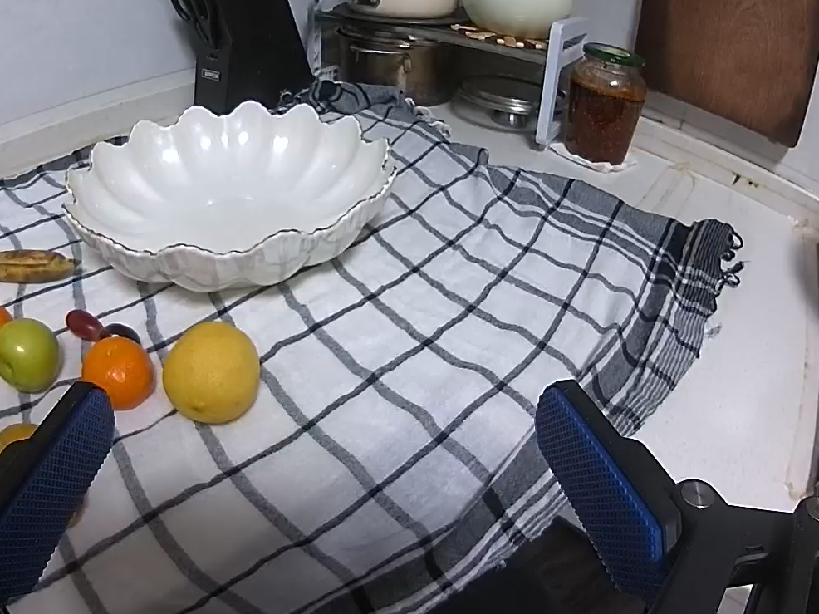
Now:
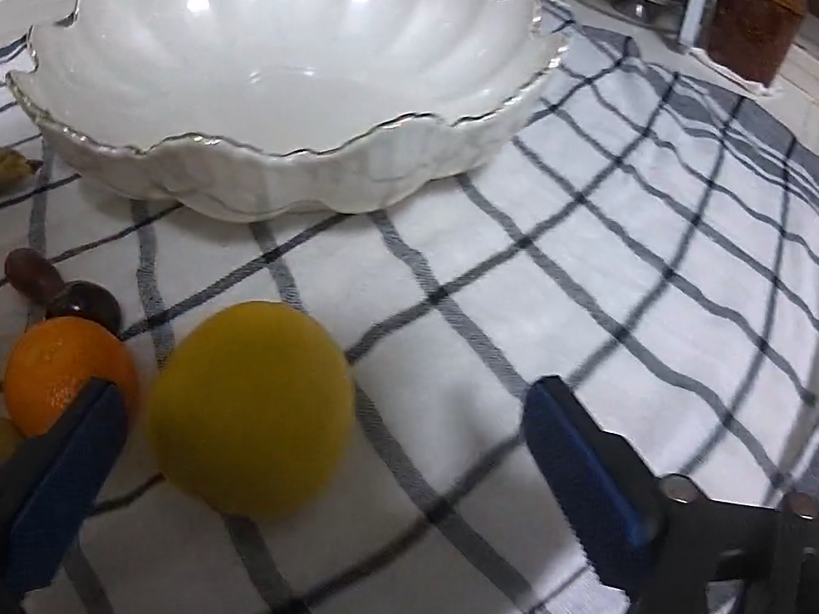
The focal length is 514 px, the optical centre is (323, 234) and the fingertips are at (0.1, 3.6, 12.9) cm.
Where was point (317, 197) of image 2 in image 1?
[244, 276]
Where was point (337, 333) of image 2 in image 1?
[258, 347]
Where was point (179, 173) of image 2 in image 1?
[173, 264]
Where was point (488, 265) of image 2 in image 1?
[346, 310]
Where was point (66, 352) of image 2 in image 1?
[121, 351]
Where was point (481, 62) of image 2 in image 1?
[352, 190]
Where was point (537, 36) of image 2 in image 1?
[384, 170]
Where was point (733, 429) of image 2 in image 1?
[505, 390]
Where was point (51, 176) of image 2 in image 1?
[84, 269]
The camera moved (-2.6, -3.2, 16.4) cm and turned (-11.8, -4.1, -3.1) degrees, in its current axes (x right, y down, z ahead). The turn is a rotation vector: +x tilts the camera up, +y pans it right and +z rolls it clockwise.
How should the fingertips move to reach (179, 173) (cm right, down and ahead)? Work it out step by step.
In image 1: (173, 264)
Lens distortion: too large to triangulate
Estimated depth ≈ 15.9 cm
Right of the camera ≈ -4.6 cm
Down from the camera ≈ -2.0 cm
Offset = (right, down, depth) - fingertips = (-4.6, -2.0, 15.9) - (0.1, 3.6, 12.9) = (-4.7, -5.6, 3.0) cm
Would the fingertips close on that exact spot? no
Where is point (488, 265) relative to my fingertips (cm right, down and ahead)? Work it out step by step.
In image 1: (346, 310)
Lens distortion: small
With the camera's turn undone = (346, 310) rotated by (11.8, 4.1, 3.1) degrees = (381, 206)
Shift in x = 381 - 488 = -107 px
Pixels from centre = 381 - 323 = 58 px
Depth = (focal length × move right - pixels from centre × move ahead) / shift = (514 × (-2.6) - 58 × 16.4) / (-107) = (-1336.4 - 951.2) / (-107) = -2287.6 / (-107) = 21.4 cm
Right of the camera ≈ 7.1 cm
Down from the camera ≈ 1.3 cm
Offset = (right, down, depth) - fingertips = (7.1, 1.3, 21.4) - (0.1, 3.6, 12.9) = (7.0, -2.3, 8.5) cm
Would the fingertips close on that exact spot? no
